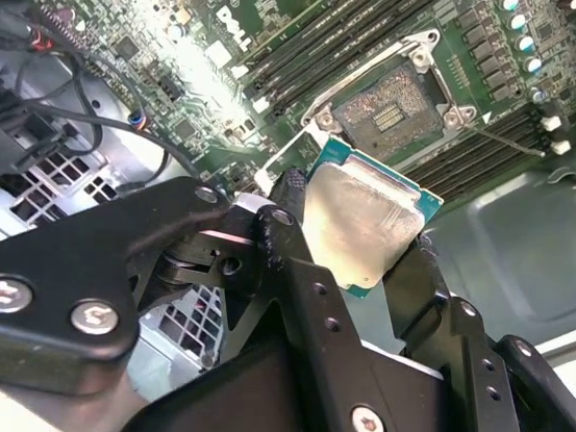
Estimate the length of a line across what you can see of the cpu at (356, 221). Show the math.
True span: about 4.1 cm
Edge pixels: (306, 192), (404, 250)
Span in pixels = sqrt((404 - 306)^2 + (250 - 192)^2) = 114 px
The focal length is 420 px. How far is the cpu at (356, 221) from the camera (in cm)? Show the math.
Depth = focal length * true span / span in pixels = 420 * 4.1 / 114 = 15.1 cm
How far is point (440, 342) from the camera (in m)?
0.108
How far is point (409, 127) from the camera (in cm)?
28.1
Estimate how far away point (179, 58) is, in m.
0.261
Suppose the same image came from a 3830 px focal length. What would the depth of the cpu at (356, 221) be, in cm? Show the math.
Depth = focal length * true span / span in pixels = 3830 * 4.1 / 114 = 137.7 cm
